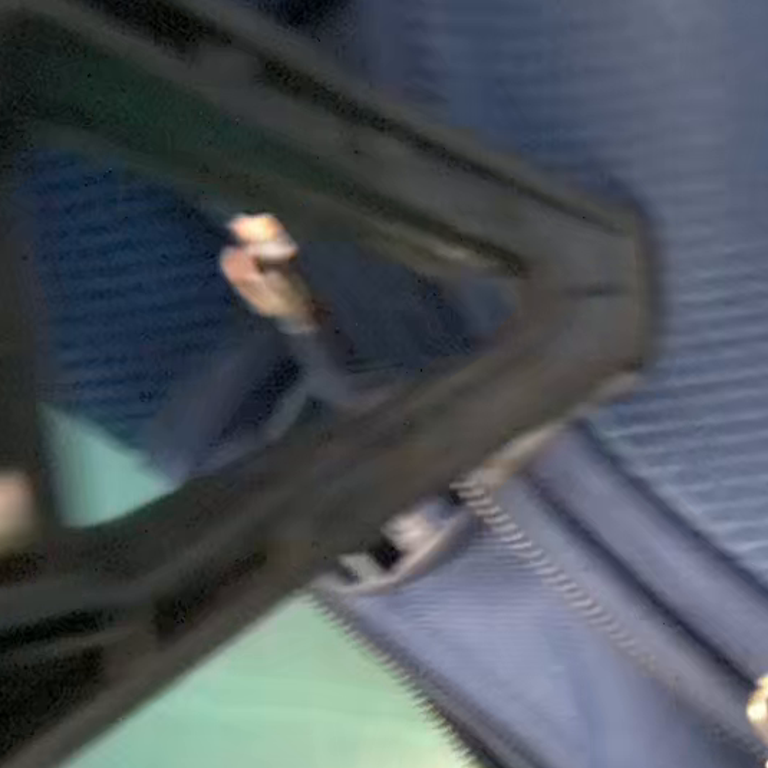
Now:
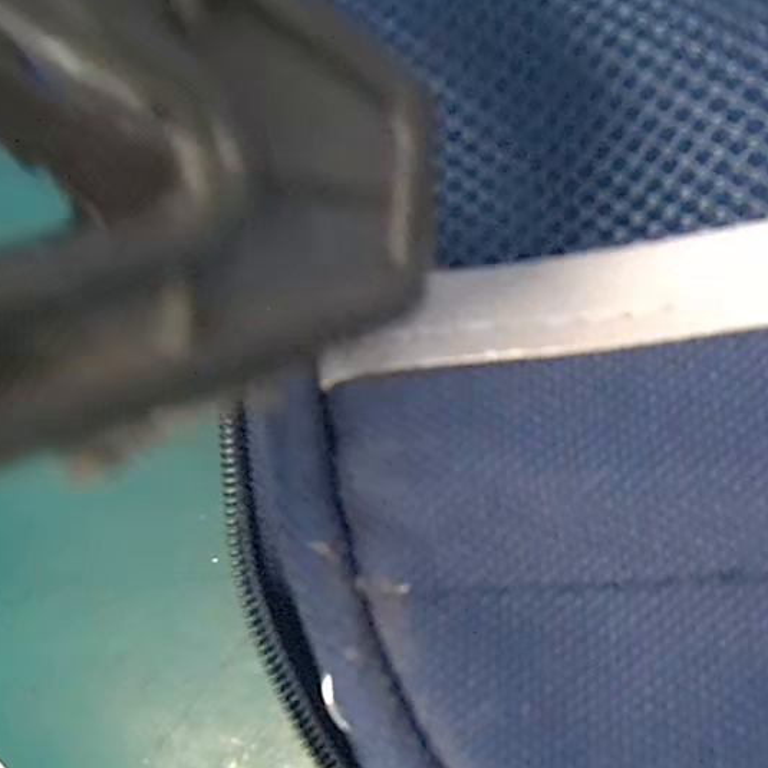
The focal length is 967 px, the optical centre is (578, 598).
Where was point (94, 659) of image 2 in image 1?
out of view
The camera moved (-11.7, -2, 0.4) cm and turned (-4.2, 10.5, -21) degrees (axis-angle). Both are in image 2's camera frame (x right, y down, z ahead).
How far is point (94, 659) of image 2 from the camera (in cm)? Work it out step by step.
In image 1: out of view, so can't triangulate
Estimated depth ≈ 20.0 cm
